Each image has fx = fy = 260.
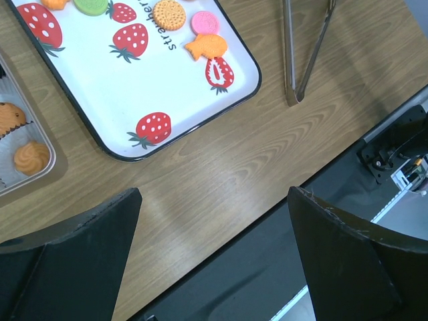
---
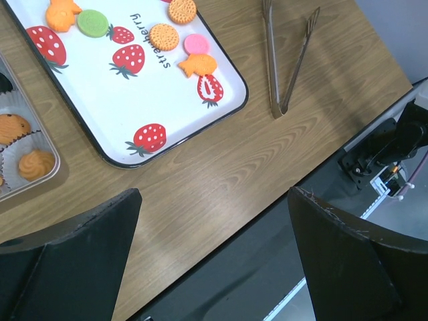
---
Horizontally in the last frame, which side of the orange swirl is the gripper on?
right

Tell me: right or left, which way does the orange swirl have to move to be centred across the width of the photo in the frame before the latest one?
right

